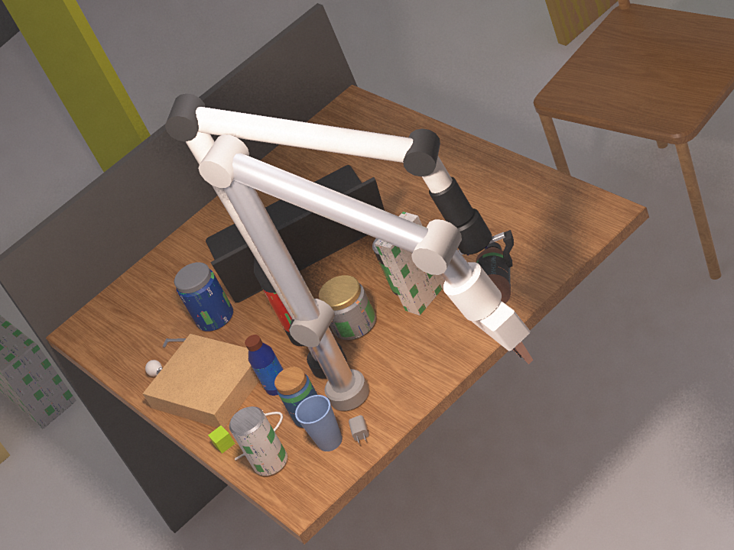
distance from pixel (254,453) to the bottle at pixel (263,363) (m)? A rough figure will do. Number only.
0.2
distance from pixel (74,131) to the box at pixel (203,381) (m)? A rough figure will do. Number only.
2.4
distance from the jar at pixel (293,389) to pixel (222,489) (m)? A rough figure will do. Number only.
1.1
distance from pixel (378,202) to pixel (564,119) (m)? A rough figure will do. Number only.
0.8
distance from pixel (228,433) to pixel (332,438) (m)? A rough figure will do. Number only.
0.2
Which object lies further away from the lens, pixel (74,131) or the box at pixel (203,381)?
pixel (74,131)
Where along the depth axis is the jar at pixel (293,389), counting from the camera (m)? A rough figure will do. Number only.
2.7
